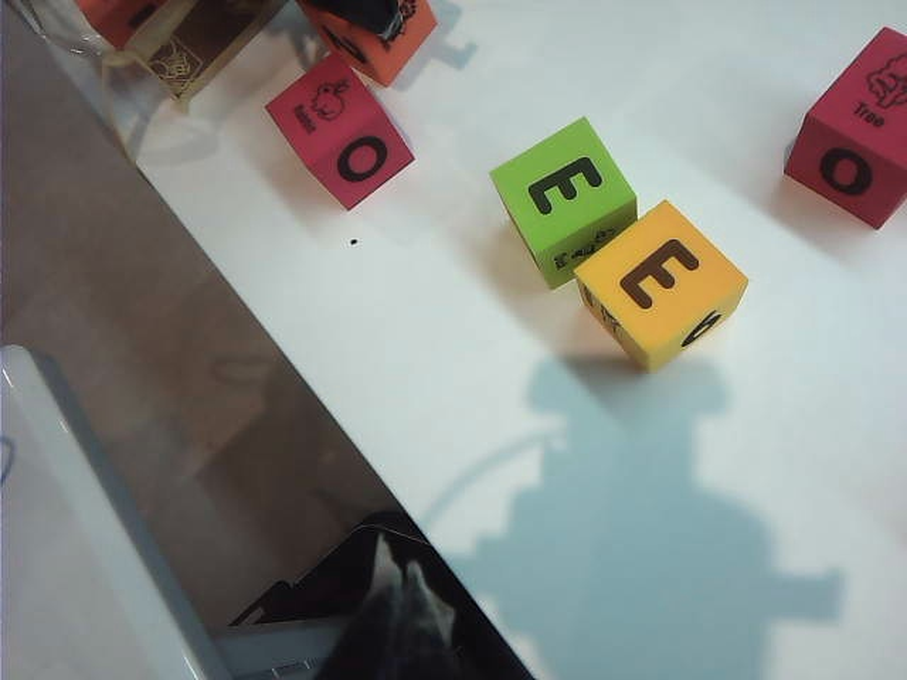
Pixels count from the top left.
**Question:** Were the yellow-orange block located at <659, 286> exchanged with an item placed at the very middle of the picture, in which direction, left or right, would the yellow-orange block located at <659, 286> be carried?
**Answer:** left

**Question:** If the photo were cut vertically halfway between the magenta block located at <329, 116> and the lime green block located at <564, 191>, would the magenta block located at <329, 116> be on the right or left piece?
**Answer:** left

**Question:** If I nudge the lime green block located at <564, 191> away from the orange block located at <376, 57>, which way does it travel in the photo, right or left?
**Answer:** right

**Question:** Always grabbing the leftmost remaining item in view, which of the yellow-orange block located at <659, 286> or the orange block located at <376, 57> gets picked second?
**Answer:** the yellow-orange block

